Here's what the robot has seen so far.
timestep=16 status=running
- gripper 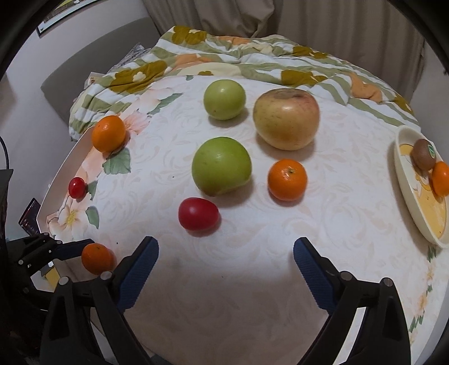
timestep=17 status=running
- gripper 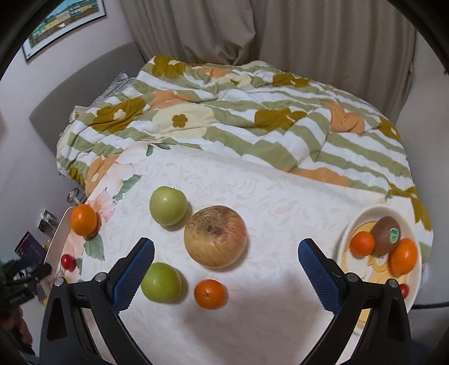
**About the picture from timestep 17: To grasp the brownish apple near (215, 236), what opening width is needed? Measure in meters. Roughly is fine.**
~0.07 meters

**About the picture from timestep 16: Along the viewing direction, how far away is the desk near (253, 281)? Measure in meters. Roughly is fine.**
~0.13 meters

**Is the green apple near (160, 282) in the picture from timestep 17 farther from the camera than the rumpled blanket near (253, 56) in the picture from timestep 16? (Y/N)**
N

